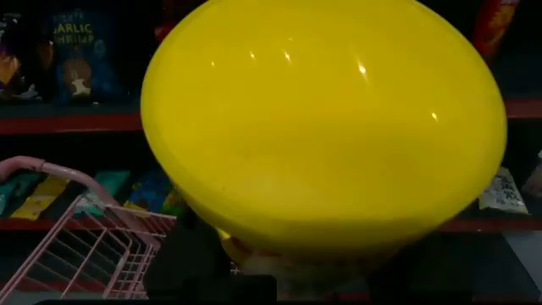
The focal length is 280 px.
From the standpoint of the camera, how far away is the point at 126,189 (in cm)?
109.7

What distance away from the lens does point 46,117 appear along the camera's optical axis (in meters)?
0.700

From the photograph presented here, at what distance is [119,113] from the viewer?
686mm

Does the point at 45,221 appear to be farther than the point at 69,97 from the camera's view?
Yes

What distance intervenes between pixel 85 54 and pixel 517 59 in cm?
112.5

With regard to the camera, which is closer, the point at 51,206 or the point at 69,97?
the point at 69,97

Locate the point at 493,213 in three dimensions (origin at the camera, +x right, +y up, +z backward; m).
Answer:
(0.691, -0.170, -0.871)

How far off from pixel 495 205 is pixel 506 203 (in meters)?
0.035

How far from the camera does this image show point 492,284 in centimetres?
110.2

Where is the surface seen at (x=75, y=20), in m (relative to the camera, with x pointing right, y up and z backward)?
(-0.515, 0.360, -0.696)

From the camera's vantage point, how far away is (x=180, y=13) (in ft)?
2.446

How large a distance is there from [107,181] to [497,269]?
5.404 ft

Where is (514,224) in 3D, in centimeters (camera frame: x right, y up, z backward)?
(74.0, -20.0, -85.3)

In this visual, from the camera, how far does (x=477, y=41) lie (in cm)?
67.1

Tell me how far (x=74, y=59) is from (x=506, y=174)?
137.5cm

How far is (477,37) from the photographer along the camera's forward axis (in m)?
0.678

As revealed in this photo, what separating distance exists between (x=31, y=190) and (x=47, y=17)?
803mm

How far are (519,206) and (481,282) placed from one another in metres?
0.429

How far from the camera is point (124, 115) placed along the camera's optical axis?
2.217 feet

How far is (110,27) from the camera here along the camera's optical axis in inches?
28.19
